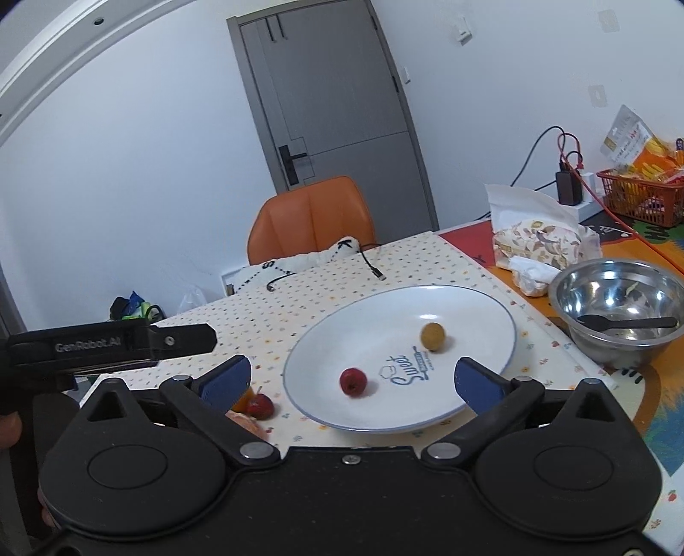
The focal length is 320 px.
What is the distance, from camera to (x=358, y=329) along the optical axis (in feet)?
1.147

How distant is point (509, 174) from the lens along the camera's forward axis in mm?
1031

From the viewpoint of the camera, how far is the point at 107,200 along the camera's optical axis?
62.68 inches

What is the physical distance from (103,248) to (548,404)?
7.828 ft

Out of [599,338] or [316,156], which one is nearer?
[599,338]

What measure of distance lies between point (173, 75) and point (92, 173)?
83.9 centimetres

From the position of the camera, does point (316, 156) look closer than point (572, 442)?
No

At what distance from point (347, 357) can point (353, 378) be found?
6.0 centimetres

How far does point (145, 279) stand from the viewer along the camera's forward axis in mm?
1802

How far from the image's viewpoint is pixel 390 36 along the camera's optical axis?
1.462 m

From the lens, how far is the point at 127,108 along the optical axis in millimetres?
1428

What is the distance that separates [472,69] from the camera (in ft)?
3.113

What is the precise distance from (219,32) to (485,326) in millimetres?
2133

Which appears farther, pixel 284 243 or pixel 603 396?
pixel 284 243

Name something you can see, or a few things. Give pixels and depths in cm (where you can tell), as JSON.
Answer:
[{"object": "steel bowl", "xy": [617, 307], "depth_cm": 23.0}, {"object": "red basket", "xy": [637, 197]}, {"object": "tissue pack", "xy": [538, 243], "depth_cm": 34.8}, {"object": "white plate", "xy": [479, 312], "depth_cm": 29.0}, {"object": "small yellow-brown fruit", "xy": [433, 337], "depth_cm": 28.6}, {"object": "small red fruit", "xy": [353, 381], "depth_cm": 26.6}]

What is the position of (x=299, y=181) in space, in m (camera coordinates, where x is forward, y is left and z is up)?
(1.771, 0.298, 0.580)

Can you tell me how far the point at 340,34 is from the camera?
150.1cm

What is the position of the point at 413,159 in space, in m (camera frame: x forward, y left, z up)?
(1.821, -0.374, 0.742)
